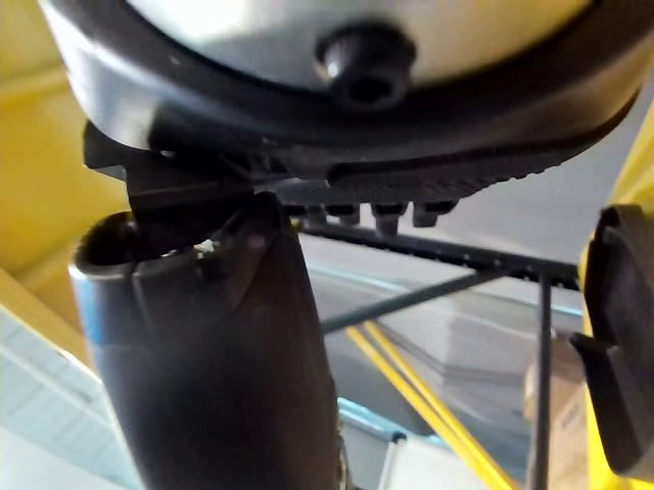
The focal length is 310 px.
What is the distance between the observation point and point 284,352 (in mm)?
66

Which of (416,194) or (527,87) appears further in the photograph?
(416,194)

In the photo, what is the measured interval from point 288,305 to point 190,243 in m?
0.024

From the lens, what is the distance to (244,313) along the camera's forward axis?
0.193 feet

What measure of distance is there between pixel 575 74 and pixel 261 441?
0.088 m

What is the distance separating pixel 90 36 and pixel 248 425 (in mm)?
73

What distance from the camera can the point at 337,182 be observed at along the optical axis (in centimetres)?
6.8

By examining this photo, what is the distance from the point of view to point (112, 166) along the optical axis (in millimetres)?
63

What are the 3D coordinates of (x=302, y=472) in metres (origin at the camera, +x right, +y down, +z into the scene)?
(-0.007, 0.054, 0.075)

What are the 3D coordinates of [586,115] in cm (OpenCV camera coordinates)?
(4.4, -2.3, 5.3)

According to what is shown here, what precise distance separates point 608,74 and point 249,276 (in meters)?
0.068

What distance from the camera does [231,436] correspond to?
0.063 m

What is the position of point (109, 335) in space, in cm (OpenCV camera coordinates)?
(-4.0, 1.6, 5.6)

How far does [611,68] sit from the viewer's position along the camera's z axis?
47 millimetres

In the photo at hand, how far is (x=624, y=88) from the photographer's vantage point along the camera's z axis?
5.0 cm

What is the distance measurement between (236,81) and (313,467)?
87 mm

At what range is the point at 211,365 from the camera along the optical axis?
58 mm

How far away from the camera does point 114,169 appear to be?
0.210ft

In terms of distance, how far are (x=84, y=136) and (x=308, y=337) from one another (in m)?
0.066

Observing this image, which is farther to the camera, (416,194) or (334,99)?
(416,194)
